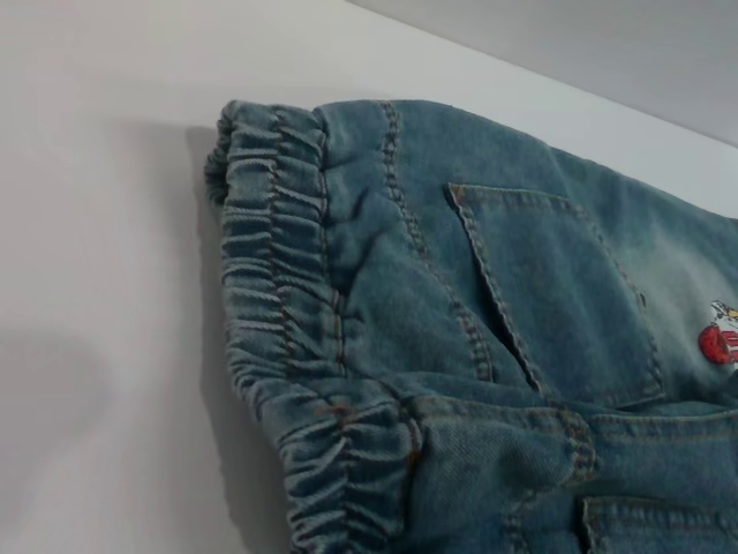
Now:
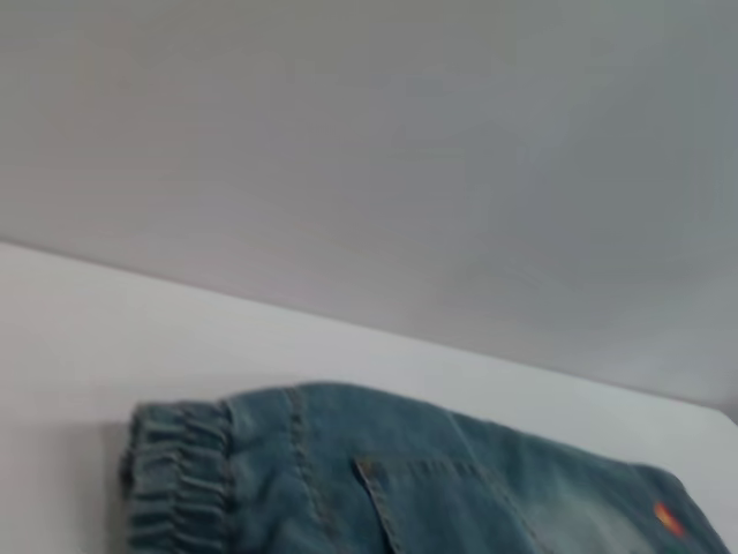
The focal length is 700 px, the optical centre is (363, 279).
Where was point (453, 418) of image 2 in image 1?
[552, 153]
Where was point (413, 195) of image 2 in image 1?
out of view
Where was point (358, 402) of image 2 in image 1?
[454, 128]
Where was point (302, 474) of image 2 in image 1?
[396, 195]
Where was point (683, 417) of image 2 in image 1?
out of view
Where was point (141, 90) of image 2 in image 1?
out of view
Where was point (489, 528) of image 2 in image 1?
[580, 264]
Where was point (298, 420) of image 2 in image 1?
[392, 140]
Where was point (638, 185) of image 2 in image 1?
out of view
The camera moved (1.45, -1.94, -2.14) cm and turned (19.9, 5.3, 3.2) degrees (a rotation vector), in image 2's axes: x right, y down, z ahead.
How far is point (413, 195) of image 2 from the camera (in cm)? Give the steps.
Match in image 1: out of view, so can't triangulate
Estimated depth ≈ 41.6 cm
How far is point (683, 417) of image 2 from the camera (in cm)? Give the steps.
Match in image 1: out of view, so can't triangulate
Estimated depth ≈ 74.8 cm
